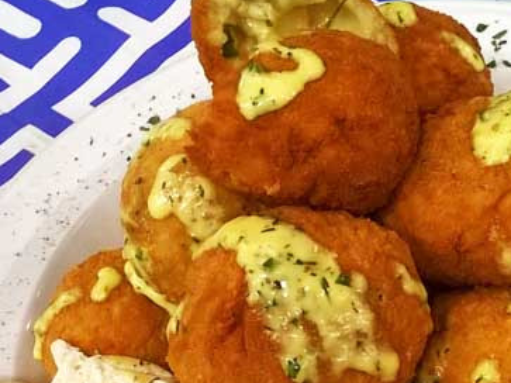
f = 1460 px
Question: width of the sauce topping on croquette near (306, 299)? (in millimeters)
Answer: approx. 23 mm

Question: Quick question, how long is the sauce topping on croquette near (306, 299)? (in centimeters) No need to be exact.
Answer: approx. 5 cm

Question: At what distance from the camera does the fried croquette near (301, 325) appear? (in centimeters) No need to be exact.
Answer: approx. 35 cm

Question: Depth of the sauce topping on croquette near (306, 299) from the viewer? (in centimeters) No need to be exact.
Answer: approx. 35 cm

